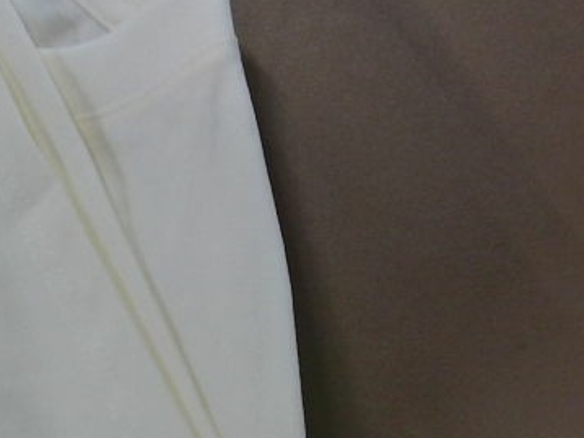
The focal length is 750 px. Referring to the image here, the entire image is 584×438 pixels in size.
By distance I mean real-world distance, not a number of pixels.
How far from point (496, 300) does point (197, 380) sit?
0.08 m

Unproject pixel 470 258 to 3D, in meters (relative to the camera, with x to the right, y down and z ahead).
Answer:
(0.047, 0.010, 0.205)

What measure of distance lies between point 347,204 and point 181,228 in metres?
0.05

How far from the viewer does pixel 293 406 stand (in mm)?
173

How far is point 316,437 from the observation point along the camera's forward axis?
20.9 centimetres

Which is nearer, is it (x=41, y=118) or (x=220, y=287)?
(x=220, y=287)

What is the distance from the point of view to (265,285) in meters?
0.19

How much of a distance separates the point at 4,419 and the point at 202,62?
4.67 inches

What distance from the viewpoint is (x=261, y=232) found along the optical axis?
0.638 ft

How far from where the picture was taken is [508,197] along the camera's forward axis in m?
0.20

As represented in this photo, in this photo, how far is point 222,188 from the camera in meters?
0.20

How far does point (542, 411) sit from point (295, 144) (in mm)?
96

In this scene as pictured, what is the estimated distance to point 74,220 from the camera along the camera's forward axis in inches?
8.25

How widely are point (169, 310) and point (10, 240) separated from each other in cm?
5.8

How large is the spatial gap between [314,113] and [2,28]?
9.7cm

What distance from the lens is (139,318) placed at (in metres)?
0.20

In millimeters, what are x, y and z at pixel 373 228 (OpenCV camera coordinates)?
(22, 3, 208)

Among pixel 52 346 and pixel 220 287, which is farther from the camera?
pixel 52 346

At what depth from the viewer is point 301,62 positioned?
0.21 metres

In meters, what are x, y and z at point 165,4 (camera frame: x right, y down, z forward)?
(-0.036, -0.061, 0.213)
